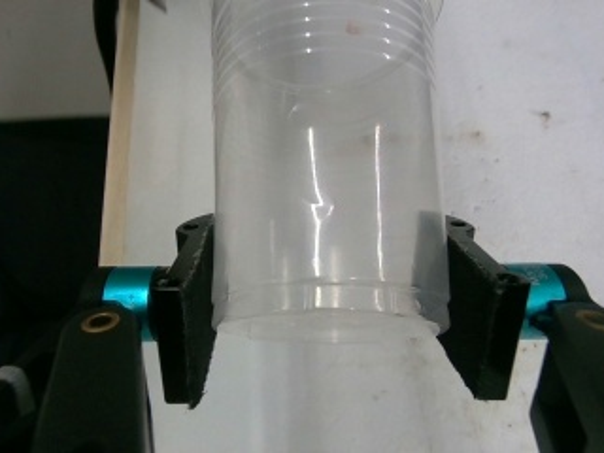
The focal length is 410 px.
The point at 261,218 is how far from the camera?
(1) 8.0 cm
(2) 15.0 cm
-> (1)
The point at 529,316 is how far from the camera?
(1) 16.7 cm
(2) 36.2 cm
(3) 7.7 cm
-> (3)
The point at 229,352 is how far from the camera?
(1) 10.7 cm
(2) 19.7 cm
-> (2)
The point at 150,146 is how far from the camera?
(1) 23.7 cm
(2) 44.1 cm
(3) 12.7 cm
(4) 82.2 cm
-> (1)
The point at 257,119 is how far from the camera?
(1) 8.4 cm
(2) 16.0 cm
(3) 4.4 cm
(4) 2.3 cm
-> (1)
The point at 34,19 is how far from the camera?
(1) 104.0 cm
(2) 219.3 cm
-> (1)
